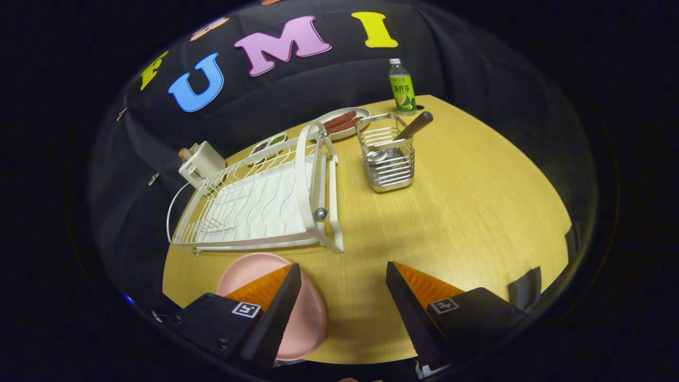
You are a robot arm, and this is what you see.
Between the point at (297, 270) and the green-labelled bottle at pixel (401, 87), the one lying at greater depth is the green-labelled bottle at pixel (401, 87).
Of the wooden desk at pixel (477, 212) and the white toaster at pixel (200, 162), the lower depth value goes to the wooden desk.
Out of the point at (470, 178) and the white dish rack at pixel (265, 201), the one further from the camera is the white dish rack at pixel (265, 201).
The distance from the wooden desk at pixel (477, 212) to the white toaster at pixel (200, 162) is 72.3 cm.
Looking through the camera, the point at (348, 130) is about 39.7 cm away.
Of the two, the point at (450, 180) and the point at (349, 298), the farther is the point at (450, 180).
